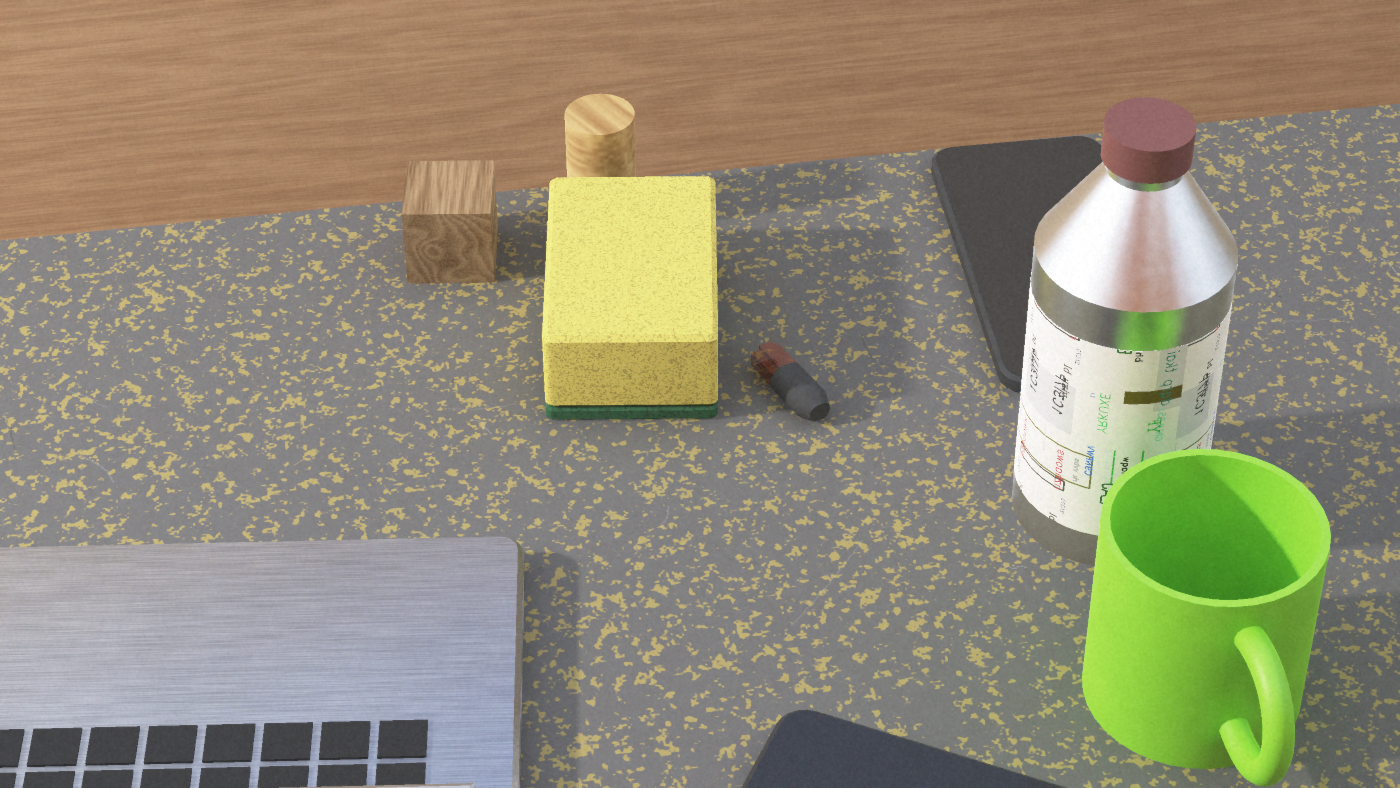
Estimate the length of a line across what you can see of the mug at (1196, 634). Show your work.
True size ≈ 10.5 cm
Endpoints: (1173, 765), (1229, 451)
Size in pixels = sqrt((1229 - 1173)^2 + (765 - 451)^2) = 319 px
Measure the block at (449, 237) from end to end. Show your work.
True size ≈ 4.8 cm
Endpoints: (449, 161), (450, 282)
Size in pixels = sqrt((450 - 449)^2 + (282 - 161)^2) = 121 px
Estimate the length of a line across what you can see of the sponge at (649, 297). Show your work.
True size ≈ 6.4 cm
Endpoints: (544, 298), (717, 297)
Size in pixels = sqrt((717 - 544)^2 + (298 - 297)^2) = 173 px
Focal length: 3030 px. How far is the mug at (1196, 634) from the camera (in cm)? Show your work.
Depth = focal length * true size / size in pixels = 3030 * 10.5 / 319 = 99.7 cm
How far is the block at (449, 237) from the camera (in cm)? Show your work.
Depth = focal length * true size / size in pixels = 3030 * 4.8 / 121 = 120.2 cm
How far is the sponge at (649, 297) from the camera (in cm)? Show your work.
Depth = focal length * true size / size in pixels = 3030 * 6.4 / 173 = 112.1 cm
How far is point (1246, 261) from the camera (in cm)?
120.2
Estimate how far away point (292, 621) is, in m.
1.037
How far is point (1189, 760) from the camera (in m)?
0.999
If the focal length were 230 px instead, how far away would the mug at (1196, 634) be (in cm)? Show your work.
Depth = focal length * true size / size in pixels = 230 * 10.5 / 319 = 7.6 cm
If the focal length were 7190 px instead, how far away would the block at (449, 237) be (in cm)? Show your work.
Depth = focal length * true size / size in pixels = 7190 * 4.8 / 121 = 285.2 cm
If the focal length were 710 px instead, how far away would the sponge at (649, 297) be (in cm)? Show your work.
Depth = focal length * true size / size in pixels = 710 * 6.4 / 173 = 26.3 cm
